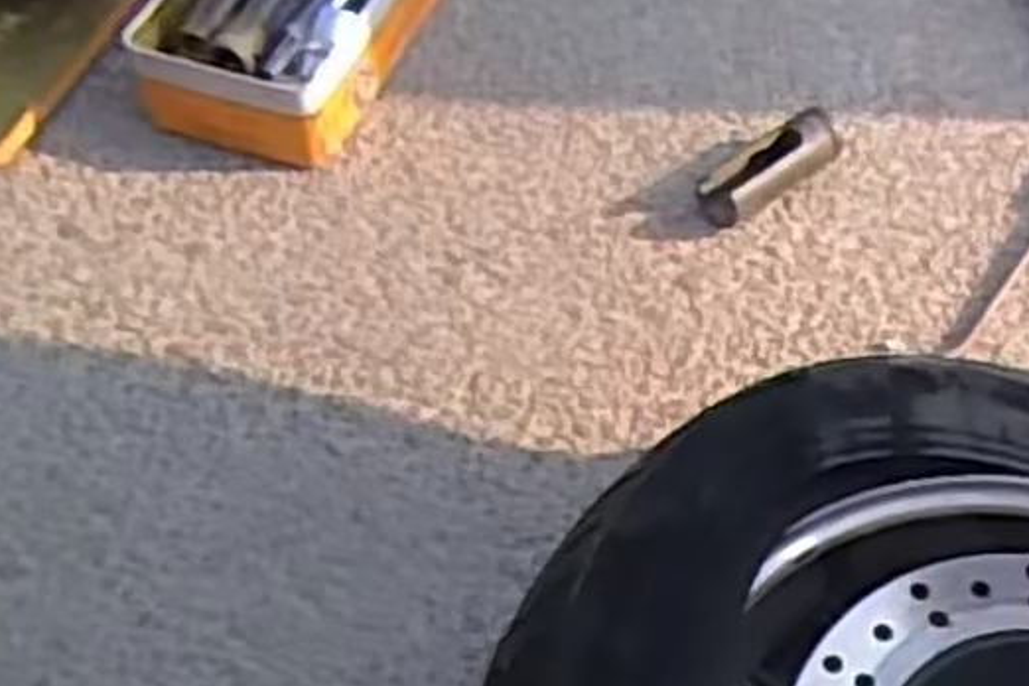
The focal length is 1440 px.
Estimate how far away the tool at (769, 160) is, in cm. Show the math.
Edge pixels: (701, 215), (834, 125)
Physical size across the line of sight ~ 7.9 cm
Size in pixels = sqrt((834 - 701)**2 + (215 - 125)**2) = 161 px
Depth = focal length * physical size / size in pixels = 1440 * 7.9 / 161 = 70.7 cm
